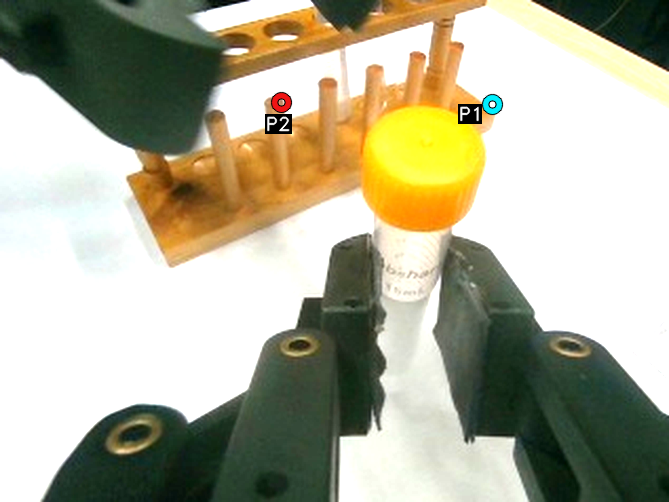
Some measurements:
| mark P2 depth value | 22 centimeters. |
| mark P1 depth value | 35 centimeters. |
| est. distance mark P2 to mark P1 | 20 centimeters. |
